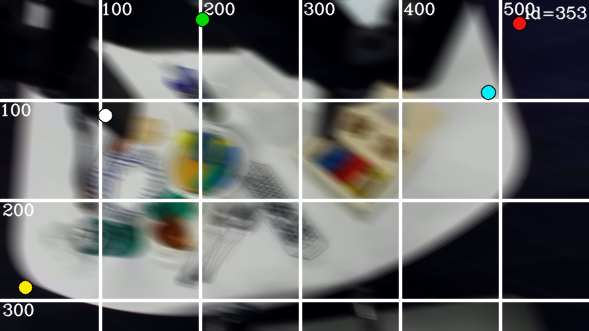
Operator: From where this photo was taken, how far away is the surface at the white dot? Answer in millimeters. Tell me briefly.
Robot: Somewhere near 134 millimeters.
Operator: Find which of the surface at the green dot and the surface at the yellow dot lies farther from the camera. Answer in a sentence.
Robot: The surface at the yellow dot is further away.
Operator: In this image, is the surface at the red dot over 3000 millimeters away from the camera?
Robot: No.
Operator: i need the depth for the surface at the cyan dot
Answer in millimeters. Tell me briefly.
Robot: Looks like 662 millimeters.
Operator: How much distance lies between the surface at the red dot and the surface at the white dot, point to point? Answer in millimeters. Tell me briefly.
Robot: approx 1852 millimeters
